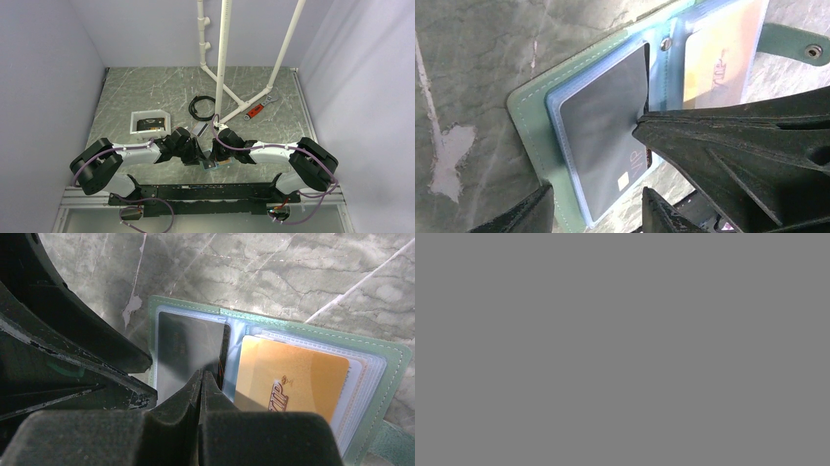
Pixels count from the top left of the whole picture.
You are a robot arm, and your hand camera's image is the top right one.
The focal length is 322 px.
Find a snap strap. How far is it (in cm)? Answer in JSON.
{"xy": [790, 43], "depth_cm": 20.1}
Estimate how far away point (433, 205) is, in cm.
11.7
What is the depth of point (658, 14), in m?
0.140
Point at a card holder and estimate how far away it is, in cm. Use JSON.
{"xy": [532, 123], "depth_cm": 12.7}
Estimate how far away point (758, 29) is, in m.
0.178
